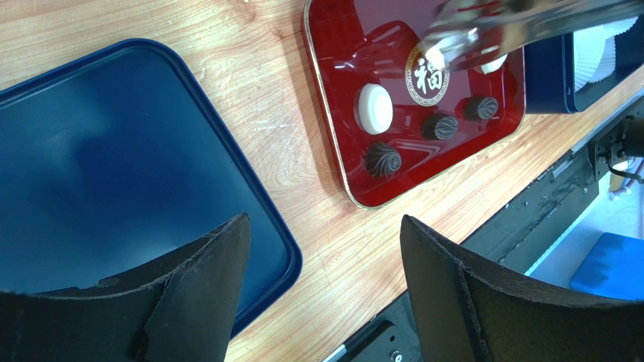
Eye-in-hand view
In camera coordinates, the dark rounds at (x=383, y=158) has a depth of 26.1 cm.
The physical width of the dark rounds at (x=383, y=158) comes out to 2.9 cm.
